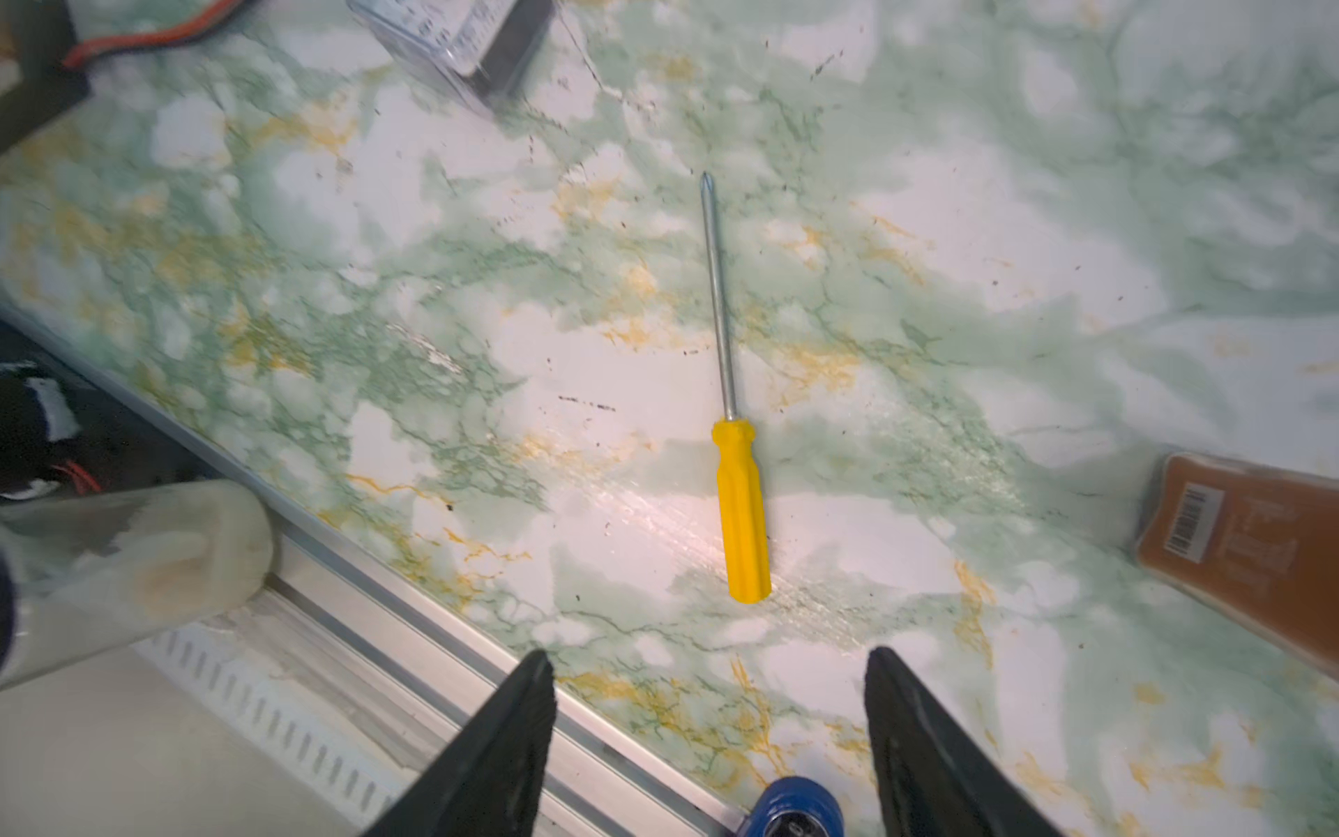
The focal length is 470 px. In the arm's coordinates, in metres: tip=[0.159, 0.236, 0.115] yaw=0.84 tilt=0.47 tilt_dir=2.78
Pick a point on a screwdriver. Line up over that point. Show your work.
Screwdriver: pixel (733, 441)
Spot straight below the gripper: (732, 532)
Offset right in the picture: about 0.000 m
Offset up in the picture: about 0.034 m
Picture right, in the arm's axes = (cos(yaw), sin(yaw)) = (cos(0.84), sin(0.84)) = (0.667, 0.745)
Picture up, in the arm's axes = (-sin(yaw), cos(yaw)) = (-0.745, 0.667)
Move = offset right * picture right + offset up * picture up = 0.000 * (0.667, 0.745) + 0.034 * (-0.745, 0.667) = (-0.025, 0.023) m
New position = tip + move = (0.159, 0.236) + (-0.025, 0.023) = (0.134, 0.259) m
Length of the move = sqrt((-0.025)^2 + 0.023^2) = 0.034 m
Lined up to begin with (within 0.02 m)? 0.034 >= 0.02, so no
